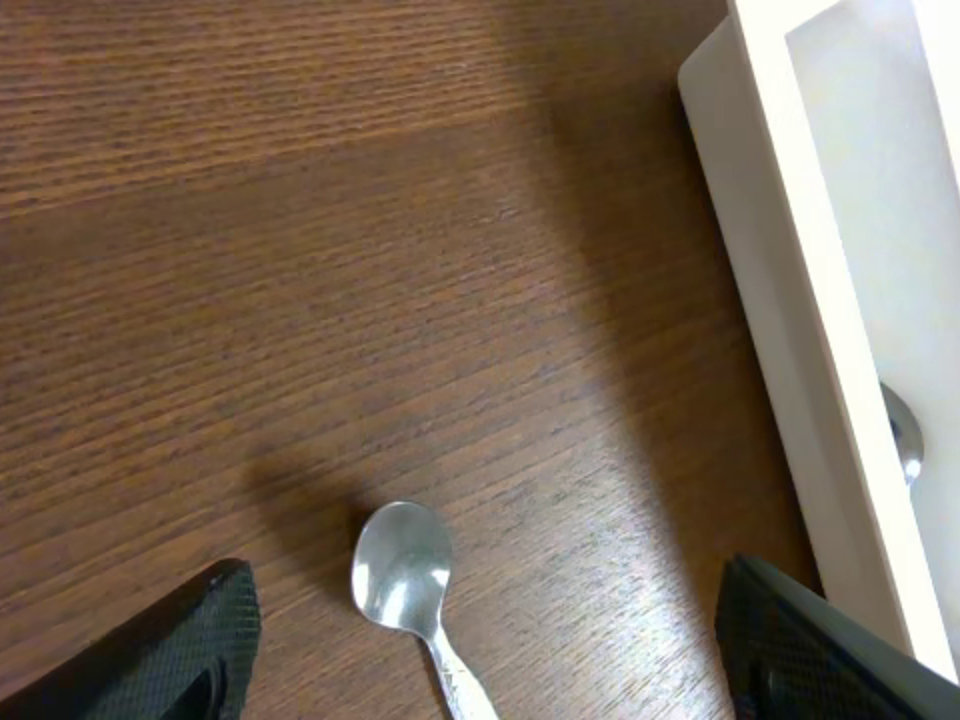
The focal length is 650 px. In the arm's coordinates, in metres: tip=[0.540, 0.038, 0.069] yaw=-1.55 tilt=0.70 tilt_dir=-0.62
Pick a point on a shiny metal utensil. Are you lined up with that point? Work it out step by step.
Shiny metal utensil: at (403, 553)
Going straight down, the gripper lands at: (349, 517)
Gap right in the picture ≈ 0.014 m
Gap up in the picture ≈ -0.009 m
Picture right, in the arm's axes = (cos(yaw), sin(yaw)) = (cos(-1.55), sin(-1.55)) = (0.021, -1.000)
Picture up, in the arm's axes = (-sin(yaw), cos(yaw)) = (1.000, 0.021)
Move = gap right × picture right + gap up × picture up = 0.014 × (0.021, -1.000) + (-0.009) × (1.000, 0.021) = (-0.009, -0.014) m
New position = tip + move = (0.540, 0.038) + (-0.009, -0.014) = (0.531, 0.024) m
Length of the move = √((-0.009)² + (-0.014)²) = 0.017 m
Lined up (within 0.02 m)? 0.017 < 0.02, so yes
